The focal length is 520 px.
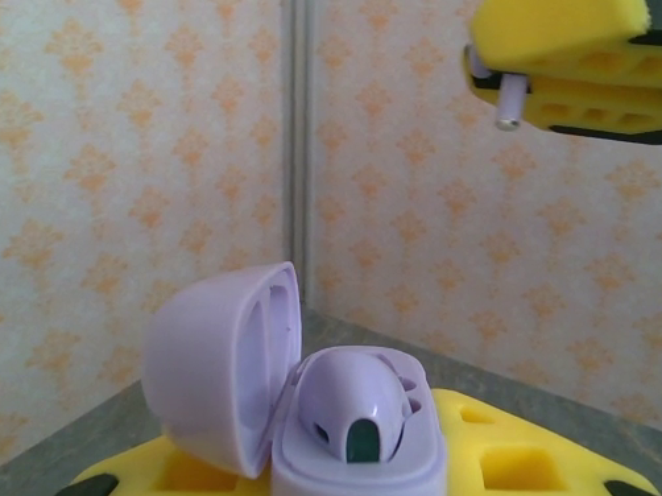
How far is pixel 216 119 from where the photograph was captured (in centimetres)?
69.6

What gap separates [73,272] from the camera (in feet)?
1.88

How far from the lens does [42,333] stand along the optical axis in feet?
1.83

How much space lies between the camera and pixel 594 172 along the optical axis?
0.62 m

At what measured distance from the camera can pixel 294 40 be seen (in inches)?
29.84

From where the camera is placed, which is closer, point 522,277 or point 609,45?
point 609,45

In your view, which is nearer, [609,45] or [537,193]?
[609,45]

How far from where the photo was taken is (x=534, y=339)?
2.400ft

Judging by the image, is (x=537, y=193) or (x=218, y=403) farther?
(x=537, y=193)

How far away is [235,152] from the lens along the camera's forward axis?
74.1 cm

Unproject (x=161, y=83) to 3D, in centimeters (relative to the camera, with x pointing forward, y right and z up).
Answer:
(60.6, -19.8, 19.3)

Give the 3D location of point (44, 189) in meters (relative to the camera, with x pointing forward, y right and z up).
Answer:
(0.522, -0.285, 0.059)

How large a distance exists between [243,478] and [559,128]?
5.69 inches

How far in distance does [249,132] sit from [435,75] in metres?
0.28

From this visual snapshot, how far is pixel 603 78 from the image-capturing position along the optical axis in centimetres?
12.5

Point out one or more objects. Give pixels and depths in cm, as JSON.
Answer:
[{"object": "pale-purple stemmed earbud", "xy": [507, 112], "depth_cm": 13.1}, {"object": "open pale-purple round case", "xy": [359, 480], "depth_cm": 5.2}]

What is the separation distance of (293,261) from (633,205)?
0.53m

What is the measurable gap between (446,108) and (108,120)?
0.42 m
